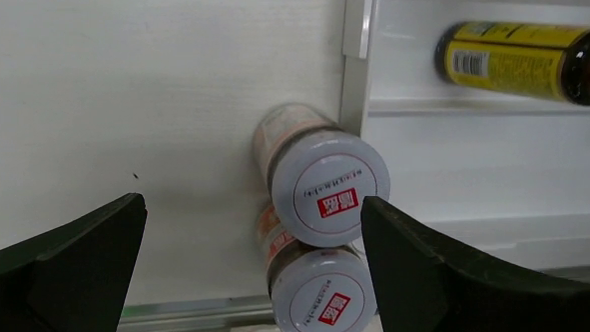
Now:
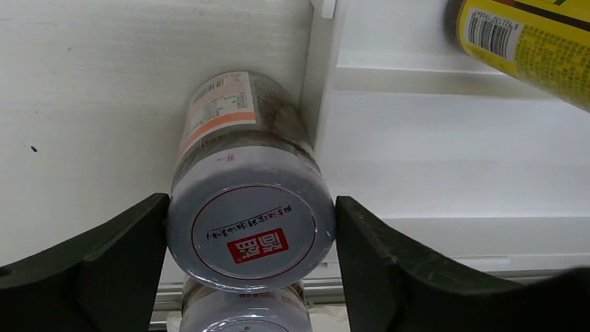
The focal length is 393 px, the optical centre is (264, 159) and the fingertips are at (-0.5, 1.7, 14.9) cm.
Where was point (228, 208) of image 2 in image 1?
[318, 172]
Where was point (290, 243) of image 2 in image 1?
[359, 201]
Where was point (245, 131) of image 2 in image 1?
[321, 127]
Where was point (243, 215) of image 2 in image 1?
[329, 177]
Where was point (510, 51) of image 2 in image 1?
[484, 70]
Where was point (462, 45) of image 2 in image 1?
[451, 76]
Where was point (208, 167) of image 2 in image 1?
[303, 146]
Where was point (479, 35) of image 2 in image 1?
[462, 65]
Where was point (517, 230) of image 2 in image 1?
[518, 226]
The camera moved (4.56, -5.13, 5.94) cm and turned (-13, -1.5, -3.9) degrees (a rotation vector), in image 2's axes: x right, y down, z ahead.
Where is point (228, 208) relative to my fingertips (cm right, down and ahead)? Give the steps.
Same point in image 1: (318, 172)
Lens distortion: small
Corrected for the turn = (318, 172) rotated by (13, 1.5, 3.9) degrees = (332, 86)
Shift in y = 86 - 208 = -122 px
Pixels from centre = 86 - 159 = -73 px
Depth = (focal length × move down - pixels from centre × move ahead) / shift = (393 × (-5.13) - (-73) × 5.94) / (-122) = (-2016.09 - (-433.62)) / (-122) = -1582.47 / (-122) = 13.0 cm
Right of the camera = (x - centre x) × depth / focal length = (228 - 264) × 13.0 / 393 = -1.2 cm
Down from the camera = (y - centre y) × depth / focal length = (208 - 159) × 13.0 / 393 = 1.6 cm
From the fingertips = (right, down, depth) - fingertips = (-1.2, 1.6, 13.0) - (-0.5, 1.7, 14.9) = (-0.7, -0.1, -1.9) cm
Is that point where the fingertips would close? maybe
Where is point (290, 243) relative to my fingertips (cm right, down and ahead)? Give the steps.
Same point in image 1: (359, 201)
Lens distortion: small
Corrected for the turn = (359, 201) rotated by (13, 1.5, 3.9) degrees = (370, 118)
Shift in y = 118 - 243 = -125 px
Pixels from centre = 118 - 159 = -41 px
Depth = (focal length × move down - pixels from centre × move ahead) / shift = (393 × (-5.13) - (-41) × 5.94) / (-125) = (-2016.09 - (-243.54)) / (-125) = -1772.55 / (-125) = 14.2 cm
Right of the camera = (x - centre x) × depth / focal length = (290 - 264) × 14.2 / 393 = 0.9 cm
Down from the camera = (y - centre y) × depth / focal length = (243 - 159) × 14.2 / 393 = 3.0 cm
From the fingertips = (right, down, depth) - fingertips = (0.9, 3.0, 14.2) - (-0.5, 1.7, 14.9) = (1.4, 1.3, -0.7) cm
Is that point where the fingertips would close? yes
